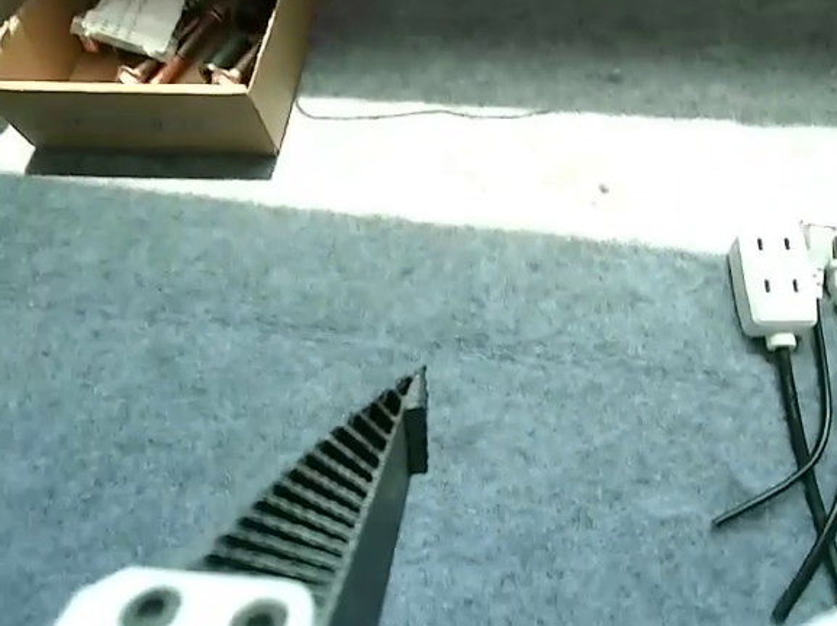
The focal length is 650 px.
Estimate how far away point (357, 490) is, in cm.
10.0
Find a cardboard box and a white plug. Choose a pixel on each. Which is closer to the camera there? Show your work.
Cardboard box: pixel (63, 100), depth ≈ 34.1 cm
White plug: pixel (769, 263), depth ≈ 29.5 cm
Comparison: 29.5 < 34.1
Closer to the camera: white plug
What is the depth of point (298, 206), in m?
0.35
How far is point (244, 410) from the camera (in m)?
0.30
